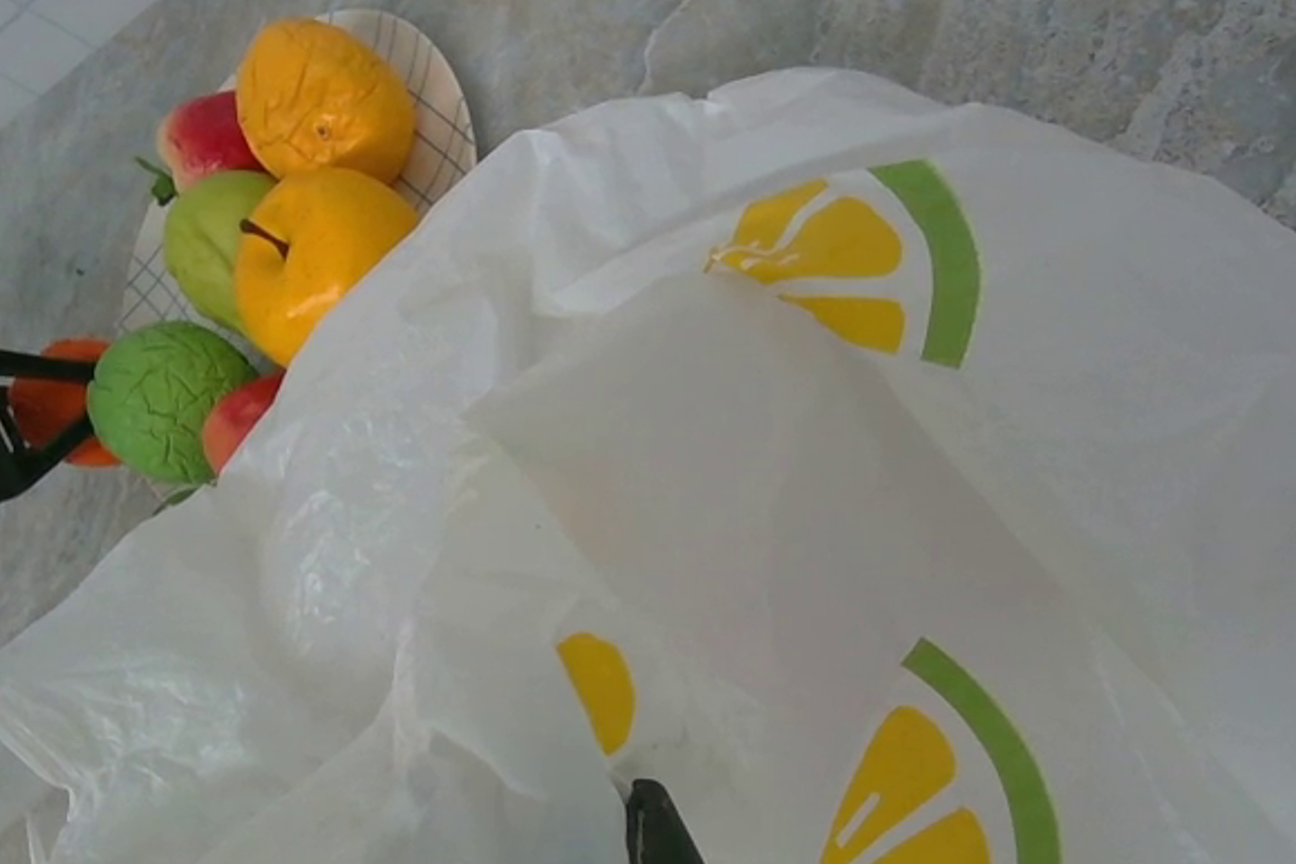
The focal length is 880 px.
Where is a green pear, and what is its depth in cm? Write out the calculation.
Pixel: (200, 233)
Edges: (197, 308), (226, 172)
Size in the image = sqrt((226 - 197)^2 + (308 - 172)^2) = 139 px
Actual size ≈ 5.7 cm
Distance from the camera = focal length * actual size / size in the image = 880 * 5.7 / 139 = 36.1 cm
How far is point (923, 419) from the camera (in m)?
0.214
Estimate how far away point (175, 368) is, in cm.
36.1
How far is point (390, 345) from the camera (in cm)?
23.5
